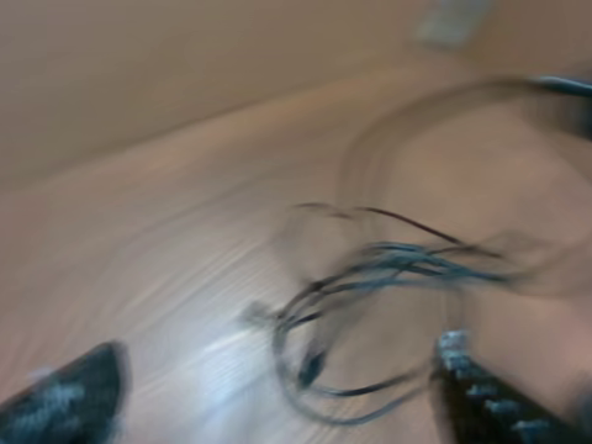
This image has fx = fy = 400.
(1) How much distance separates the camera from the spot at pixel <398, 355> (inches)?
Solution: 24.5
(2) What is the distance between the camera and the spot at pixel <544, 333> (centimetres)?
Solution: 70.7
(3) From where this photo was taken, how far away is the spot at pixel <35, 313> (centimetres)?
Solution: 52.9
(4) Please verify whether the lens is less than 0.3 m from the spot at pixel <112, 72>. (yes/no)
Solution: No.
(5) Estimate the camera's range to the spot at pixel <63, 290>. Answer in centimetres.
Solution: 55.4
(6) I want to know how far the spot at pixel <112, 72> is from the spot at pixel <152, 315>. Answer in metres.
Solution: 0.358
